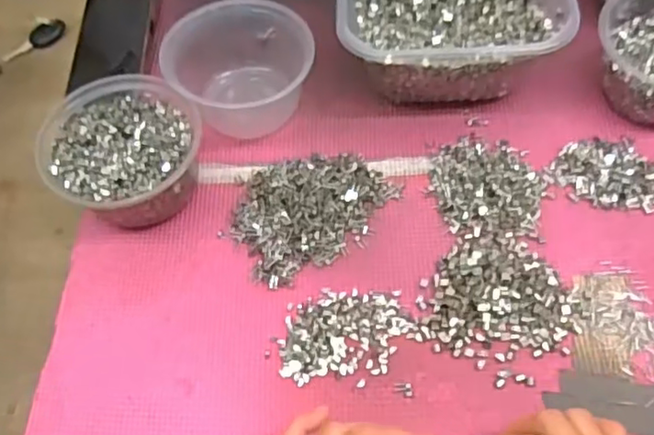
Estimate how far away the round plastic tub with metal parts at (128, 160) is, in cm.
46.0
